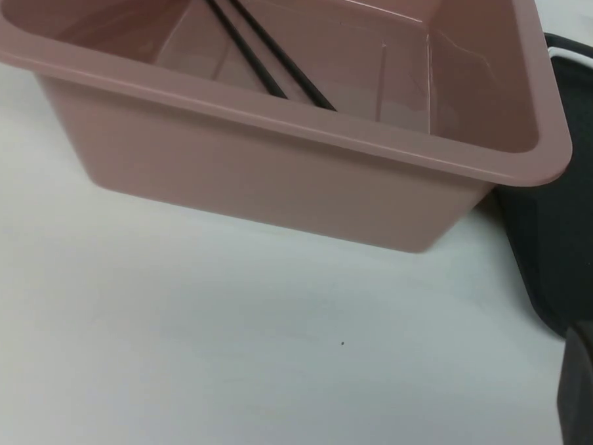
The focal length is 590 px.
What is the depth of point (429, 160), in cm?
21.2
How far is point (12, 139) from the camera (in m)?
0.28
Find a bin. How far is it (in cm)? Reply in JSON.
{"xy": [288, 122], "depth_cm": 20.1}
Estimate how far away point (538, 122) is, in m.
0.25
